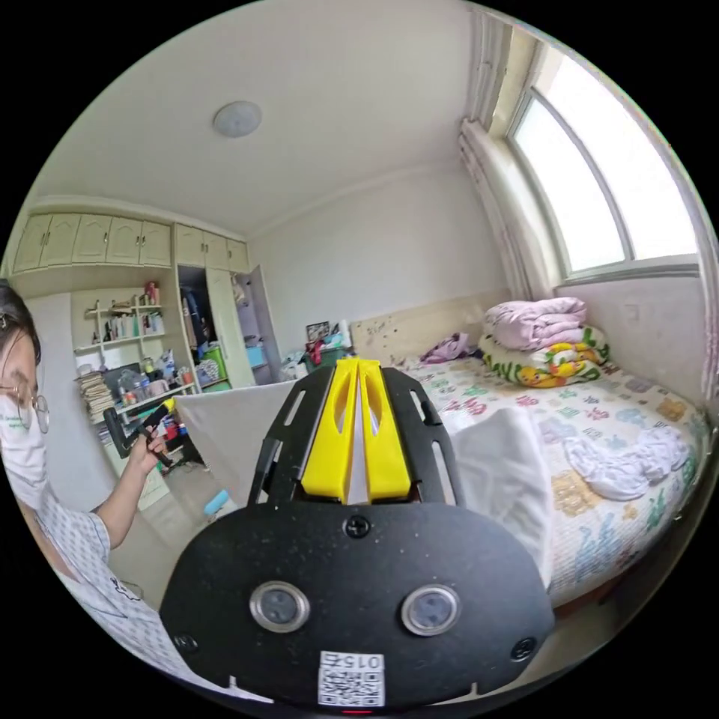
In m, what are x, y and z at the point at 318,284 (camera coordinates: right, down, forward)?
(-0.575, -1.090, 2.691)

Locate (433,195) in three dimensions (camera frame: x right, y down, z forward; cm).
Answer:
(90.0, -212.3, 206.7)

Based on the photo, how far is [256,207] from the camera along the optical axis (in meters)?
2.226

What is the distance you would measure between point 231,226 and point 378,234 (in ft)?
7.114

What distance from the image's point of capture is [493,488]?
10.45 inches

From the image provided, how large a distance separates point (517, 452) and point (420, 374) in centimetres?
164.8

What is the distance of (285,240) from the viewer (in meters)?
2.688

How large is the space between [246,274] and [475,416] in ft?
11.337

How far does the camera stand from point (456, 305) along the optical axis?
7.500 ft

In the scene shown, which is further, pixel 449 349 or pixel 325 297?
pixel 325 297

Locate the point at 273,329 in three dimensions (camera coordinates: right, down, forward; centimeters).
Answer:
(-127.4, -51.7, 289.9)

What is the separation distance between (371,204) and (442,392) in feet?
8.214

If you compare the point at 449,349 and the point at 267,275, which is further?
the point at 267,275

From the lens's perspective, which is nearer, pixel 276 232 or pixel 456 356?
pixel 456 356

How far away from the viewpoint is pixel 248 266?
9.441ft

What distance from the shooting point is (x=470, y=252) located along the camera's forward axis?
2.116 metres

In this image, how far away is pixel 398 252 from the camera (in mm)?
2354

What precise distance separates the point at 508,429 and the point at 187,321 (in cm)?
281.2

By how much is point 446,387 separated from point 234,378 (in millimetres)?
2454

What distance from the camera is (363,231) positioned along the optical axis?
2404 millimetres

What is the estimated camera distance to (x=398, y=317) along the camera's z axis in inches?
97.93
